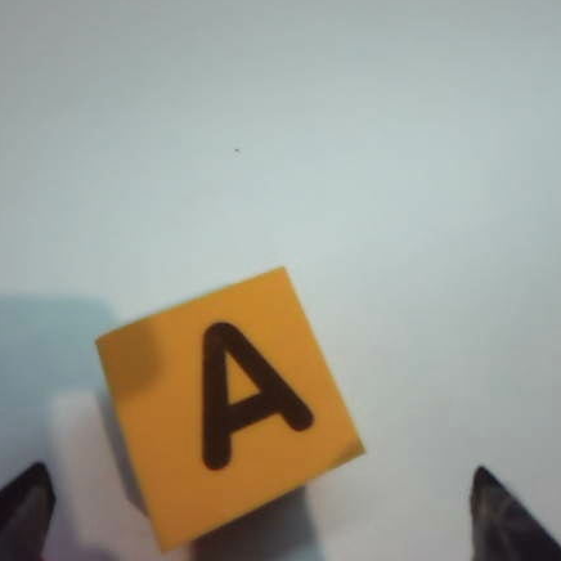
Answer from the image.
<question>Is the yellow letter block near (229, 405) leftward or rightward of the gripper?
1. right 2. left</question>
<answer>2</answer>
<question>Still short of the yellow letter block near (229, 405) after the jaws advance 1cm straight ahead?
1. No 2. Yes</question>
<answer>2</answer>
